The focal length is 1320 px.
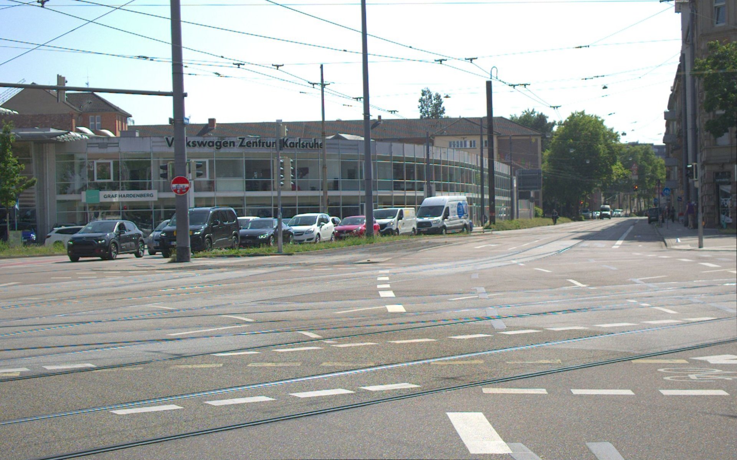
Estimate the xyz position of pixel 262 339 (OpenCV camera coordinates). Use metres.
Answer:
(-1.18, 1.30, 15.02)

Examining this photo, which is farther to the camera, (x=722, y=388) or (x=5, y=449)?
(x=722, y=388)

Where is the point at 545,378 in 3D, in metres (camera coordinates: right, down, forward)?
(1.53, 1.30, 11.24)

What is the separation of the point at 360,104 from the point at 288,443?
4574 cm

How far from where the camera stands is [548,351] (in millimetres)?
13169

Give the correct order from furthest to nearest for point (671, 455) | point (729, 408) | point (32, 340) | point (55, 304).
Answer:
point (55, 304), point (32, 340), point (729, 408), point (671, 455)

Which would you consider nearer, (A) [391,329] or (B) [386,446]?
(B) [386,446]

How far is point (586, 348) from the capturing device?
13.6 meters

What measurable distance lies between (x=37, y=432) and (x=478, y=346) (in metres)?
6.20

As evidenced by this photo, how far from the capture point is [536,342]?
1416 cm

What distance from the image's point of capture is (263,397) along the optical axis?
1030 centimetres

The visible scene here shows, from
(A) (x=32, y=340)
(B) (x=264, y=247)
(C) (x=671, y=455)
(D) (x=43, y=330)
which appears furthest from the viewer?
(B) (x=264, y=247)

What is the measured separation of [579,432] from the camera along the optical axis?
8540 millimetres

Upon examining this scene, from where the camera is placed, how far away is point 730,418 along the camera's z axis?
9.22m

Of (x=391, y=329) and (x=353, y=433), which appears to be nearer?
(x=353, y=433)

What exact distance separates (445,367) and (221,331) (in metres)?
5.08

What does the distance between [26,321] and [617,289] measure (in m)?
10.4

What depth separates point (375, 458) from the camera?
7.75 meters

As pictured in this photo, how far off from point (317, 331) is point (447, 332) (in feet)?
5.74

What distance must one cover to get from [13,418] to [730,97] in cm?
6229

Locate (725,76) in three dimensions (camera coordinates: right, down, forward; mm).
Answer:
(18480, -7599, 67677)

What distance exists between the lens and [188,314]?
1929 centimetres

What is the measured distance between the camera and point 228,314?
63.0 feet
